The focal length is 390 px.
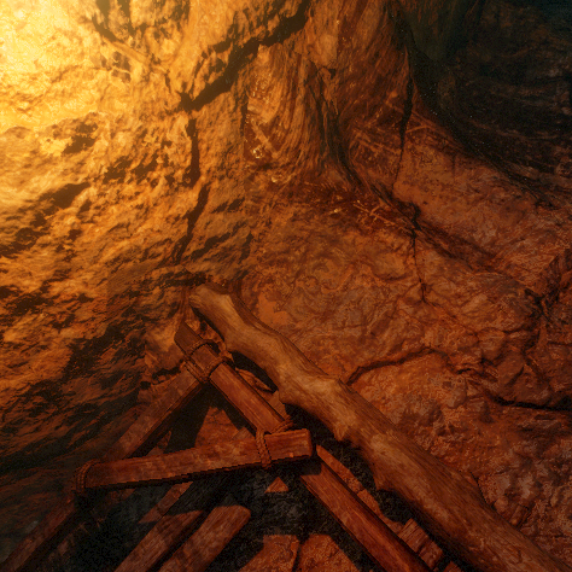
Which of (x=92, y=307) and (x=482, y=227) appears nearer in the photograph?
(x=92, y=307)

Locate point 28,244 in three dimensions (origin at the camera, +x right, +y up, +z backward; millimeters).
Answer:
(-1622, 251, -2430)

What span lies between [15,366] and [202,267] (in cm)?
165

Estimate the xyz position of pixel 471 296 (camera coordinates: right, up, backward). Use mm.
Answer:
(1476, -98, -3118)

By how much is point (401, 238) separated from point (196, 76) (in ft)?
6.70

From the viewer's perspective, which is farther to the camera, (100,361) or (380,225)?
(380,225)

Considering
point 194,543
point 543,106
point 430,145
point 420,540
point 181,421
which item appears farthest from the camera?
point 543,106

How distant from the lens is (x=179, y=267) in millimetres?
3422

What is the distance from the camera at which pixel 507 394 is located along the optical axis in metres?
2.96

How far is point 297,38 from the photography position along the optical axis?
10.4 ft

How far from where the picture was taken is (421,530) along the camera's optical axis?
221 cm

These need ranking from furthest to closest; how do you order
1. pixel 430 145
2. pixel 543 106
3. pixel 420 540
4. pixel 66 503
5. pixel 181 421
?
1. pixel 543 106
2. pixel 430 145
3. pixel 181 421
4. pixel 66 503
5. pixel 420 540

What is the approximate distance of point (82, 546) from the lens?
3.47 metres

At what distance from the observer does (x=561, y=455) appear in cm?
275

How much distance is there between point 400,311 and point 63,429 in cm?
313

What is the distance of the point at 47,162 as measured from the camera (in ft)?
7.49

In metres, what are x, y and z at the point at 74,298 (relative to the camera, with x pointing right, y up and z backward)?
(-1.58, -0.11, -2.84)

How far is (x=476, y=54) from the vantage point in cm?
466

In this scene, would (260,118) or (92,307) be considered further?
(260,118)

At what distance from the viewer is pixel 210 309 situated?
340cm

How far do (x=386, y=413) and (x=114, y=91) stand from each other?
2.99m

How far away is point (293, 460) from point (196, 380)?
1160 mm

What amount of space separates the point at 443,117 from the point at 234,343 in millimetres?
3011
